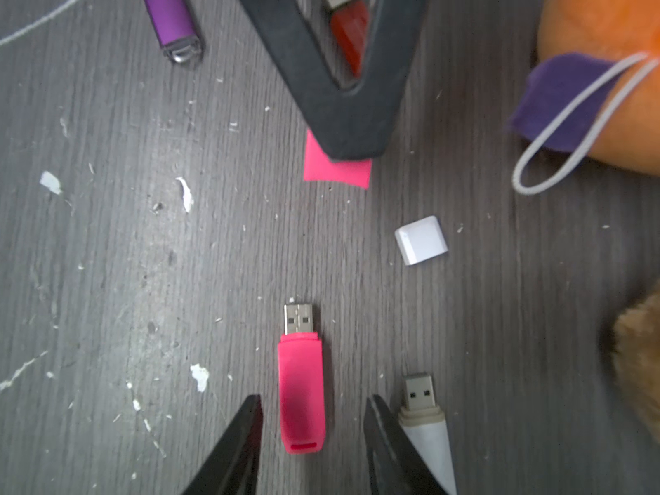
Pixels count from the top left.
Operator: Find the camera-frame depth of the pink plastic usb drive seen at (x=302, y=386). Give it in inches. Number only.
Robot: 4.3
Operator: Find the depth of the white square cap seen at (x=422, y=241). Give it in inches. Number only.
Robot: 4.7
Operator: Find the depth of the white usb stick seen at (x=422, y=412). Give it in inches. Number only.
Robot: 4.5
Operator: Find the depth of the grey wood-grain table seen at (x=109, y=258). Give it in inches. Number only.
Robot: 4.8
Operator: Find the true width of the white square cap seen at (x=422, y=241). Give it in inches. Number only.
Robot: 0.8
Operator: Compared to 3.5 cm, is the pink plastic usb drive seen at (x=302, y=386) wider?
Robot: No.
